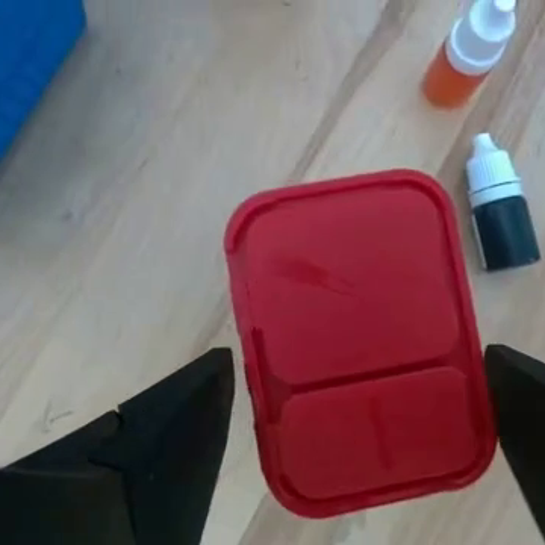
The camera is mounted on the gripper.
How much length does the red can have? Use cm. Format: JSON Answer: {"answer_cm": 6.5}
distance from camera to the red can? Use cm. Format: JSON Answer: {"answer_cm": 9.5}
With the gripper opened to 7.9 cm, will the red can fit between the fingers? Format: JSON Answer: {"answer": true}
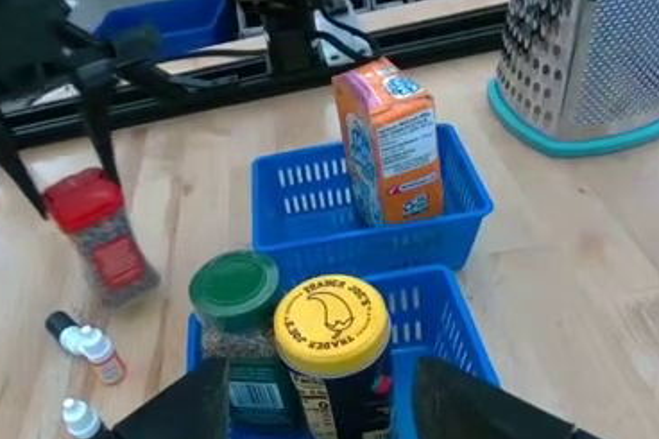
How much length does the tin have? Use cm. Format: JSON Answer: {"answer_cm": 9.6}
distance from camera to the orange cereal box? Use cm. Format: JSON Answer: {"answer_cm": 33.8}
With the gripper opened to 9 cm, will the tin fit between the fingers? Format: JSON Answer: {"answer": true}
